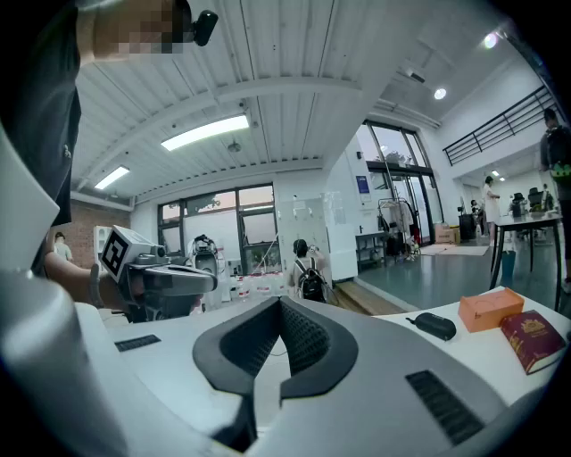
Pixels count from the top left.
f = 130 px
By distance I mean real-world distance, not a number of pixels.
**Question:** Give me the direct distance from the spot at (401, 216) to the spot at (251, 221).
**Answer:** Best guess: 3.59 m.

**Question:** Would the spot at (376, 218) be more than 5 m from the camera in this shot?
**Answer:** no

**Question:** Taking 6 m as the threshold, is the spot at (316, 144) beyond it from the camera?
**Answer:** no

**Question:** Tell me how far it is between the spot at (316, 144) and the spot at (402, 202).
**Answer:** Approximately 2.56 m.

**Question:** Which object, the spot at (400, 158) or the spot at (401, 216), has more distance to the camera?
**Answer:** The spot at (400, 158) is deeper.

